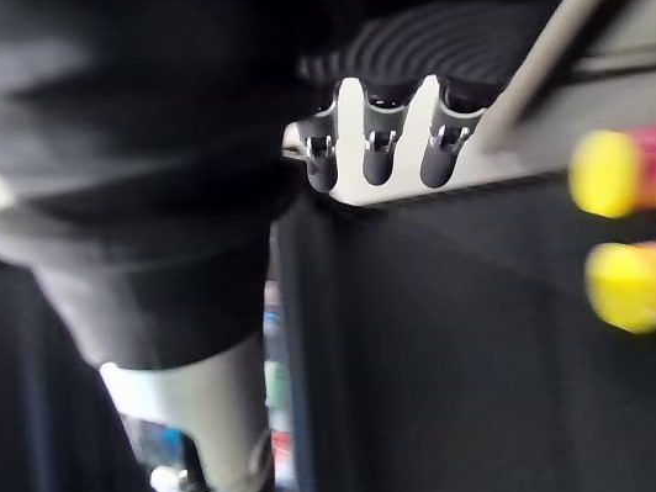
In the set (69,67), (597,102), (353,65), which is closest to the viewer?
(69,67)

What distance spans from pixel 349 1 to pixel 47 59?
0.038 metres

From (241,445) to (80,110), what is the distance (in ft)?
0.226

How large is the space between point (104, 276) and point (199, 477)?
0.052m

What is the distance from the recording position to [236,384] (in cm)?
7.3

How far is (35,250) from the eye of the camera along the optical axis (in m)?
0.052

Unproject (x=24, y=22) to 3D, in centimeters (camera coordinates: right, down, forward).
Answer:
(-3.0, -2.2, 3.7)

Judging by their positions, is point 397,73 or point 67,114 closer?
point 67,114

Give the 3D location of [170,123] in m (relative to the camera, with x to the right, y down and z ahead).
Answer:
(-0.019, -0.015, 0.046)

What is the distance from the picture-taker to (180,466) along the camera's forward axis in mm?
76

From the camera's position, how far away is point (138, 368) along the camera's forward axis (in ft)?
0.223

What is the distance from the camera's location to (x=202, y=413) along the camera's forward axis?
0.234 ft

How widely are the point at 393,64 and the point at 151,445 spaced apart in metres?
0.088

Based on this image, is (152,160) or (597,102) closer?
(152,160)

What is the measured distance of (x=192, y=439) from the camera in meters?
0.073

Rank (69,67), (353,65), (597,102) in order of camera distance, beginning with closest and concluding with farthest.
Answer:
(69,67) → (353,65) → (597,102)

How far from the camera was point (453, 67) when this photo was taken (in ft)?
0.233

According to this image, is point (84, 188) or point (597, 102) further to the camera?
point (597, 102)

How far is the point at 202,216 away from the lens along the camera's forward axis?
5.5cm

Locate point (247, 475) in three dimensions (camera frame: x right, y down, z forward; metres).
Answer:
(-0.018, 0.052, 0.081)

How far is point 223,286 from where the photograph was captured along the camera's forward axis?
0.065 metres

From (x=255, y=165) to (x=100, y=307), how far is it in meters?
0.034
